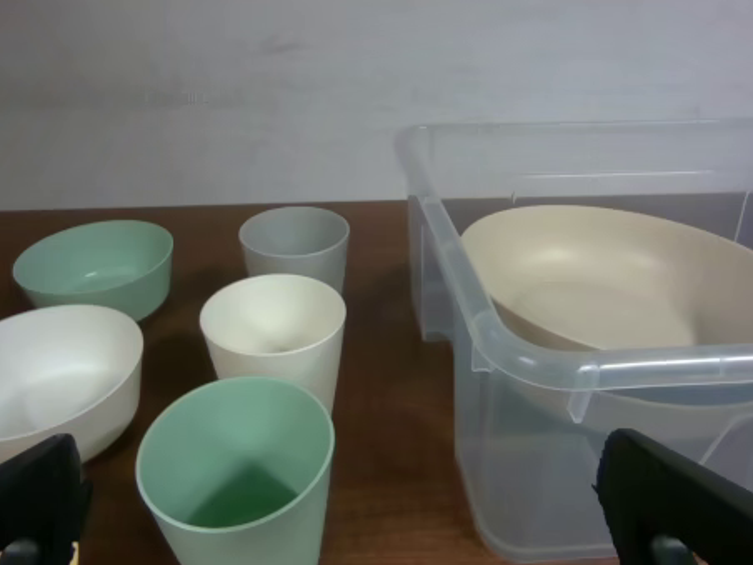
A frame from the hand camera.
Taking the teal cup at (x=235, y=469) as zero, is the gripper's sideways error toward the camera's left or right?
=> right
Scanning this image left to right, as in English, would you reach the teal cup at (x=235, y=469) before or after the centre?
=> before
